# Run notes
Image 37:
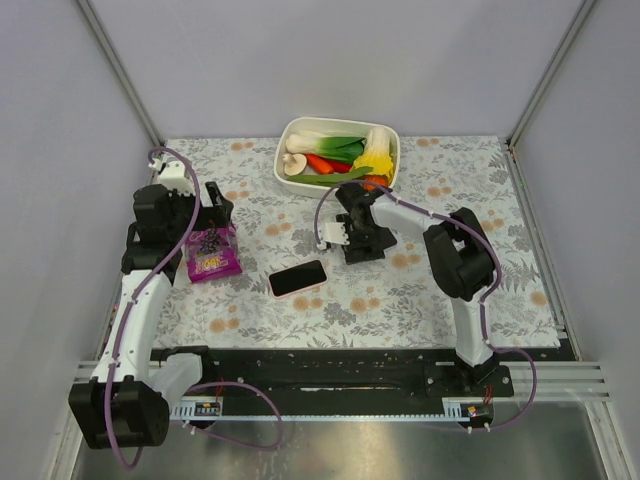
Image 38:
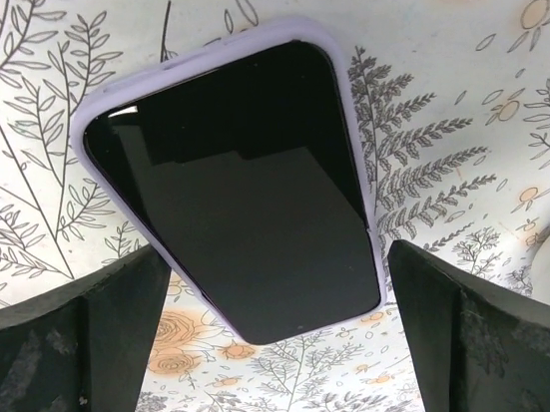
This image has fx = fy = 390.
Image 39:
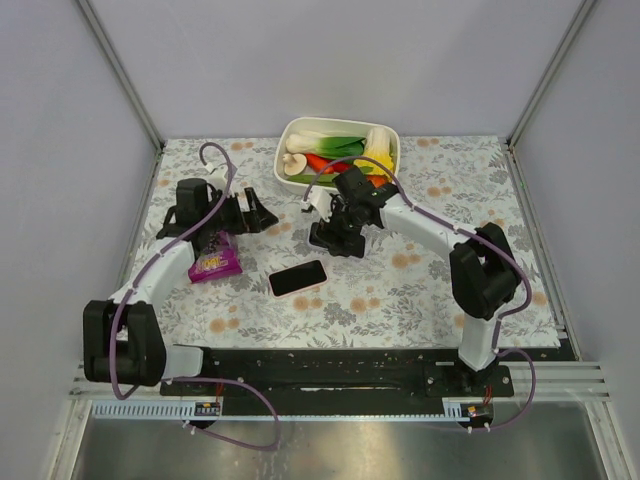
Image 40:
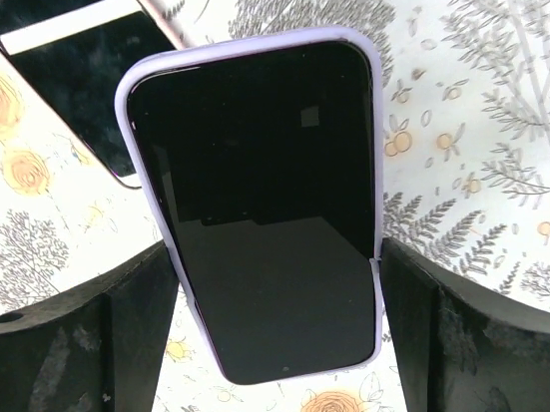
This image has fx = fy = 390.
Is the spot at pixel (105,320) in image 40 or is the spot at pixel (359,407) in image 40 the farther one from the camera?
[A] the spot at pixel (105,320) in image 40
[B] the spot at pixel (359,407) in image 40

[B]

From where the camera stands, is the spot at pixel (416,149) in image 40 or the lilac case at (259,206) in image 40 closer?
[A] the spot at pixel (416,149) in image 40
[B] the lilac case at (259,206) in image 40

[B]

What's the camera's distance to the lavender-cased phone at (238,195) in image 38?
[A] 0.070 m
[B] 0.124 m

[B]

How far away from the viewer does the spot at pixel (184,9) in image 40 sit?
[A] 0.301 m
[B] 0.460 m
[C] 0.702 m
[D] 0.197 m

[D]

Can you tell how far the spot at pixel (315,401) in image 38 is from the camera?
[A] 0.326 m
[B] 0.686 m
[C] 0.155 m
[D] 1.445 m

[A]

